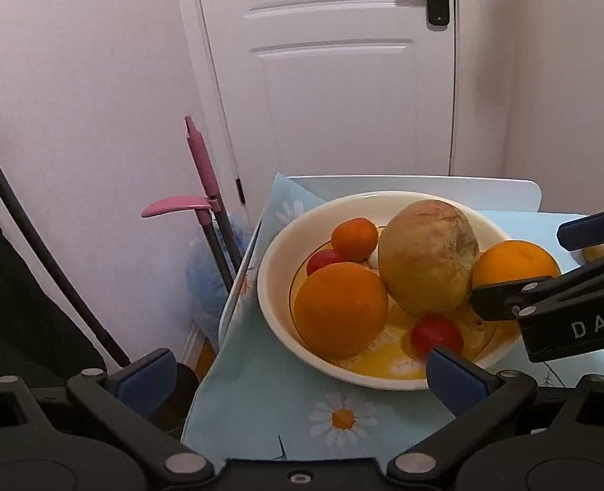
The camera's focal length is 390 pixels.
(1) Point (535, 31) is how far from the camera? Tell me briefly.
Solution: 30.6 inches.
(2) is point (30, 295) behind point (601, 343) depth-wise
Solution: yes
(3) How far apart, point to point, are point (310, 378) and point (231, 337)? Tell me briefly.
Solution: Just about 2.3 inches.
